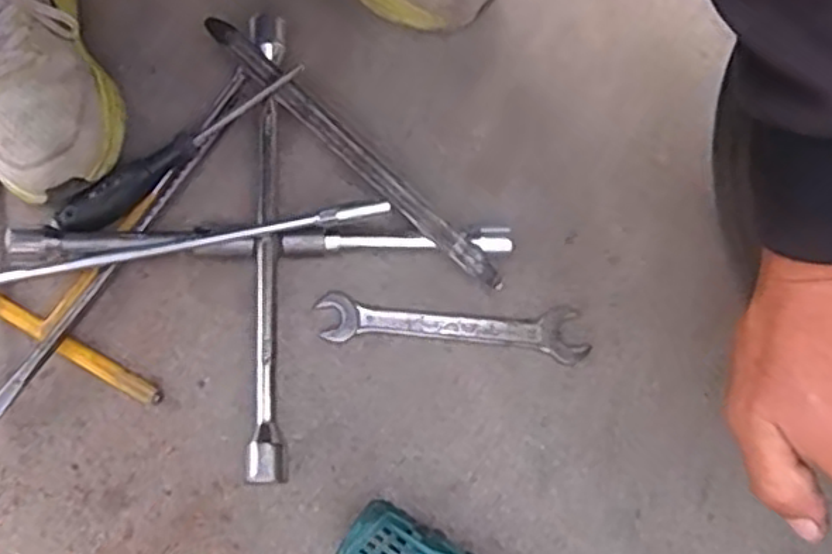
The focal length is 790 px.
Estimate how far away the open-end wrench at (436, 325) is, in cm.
56.9
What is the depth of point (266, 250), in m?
0.543
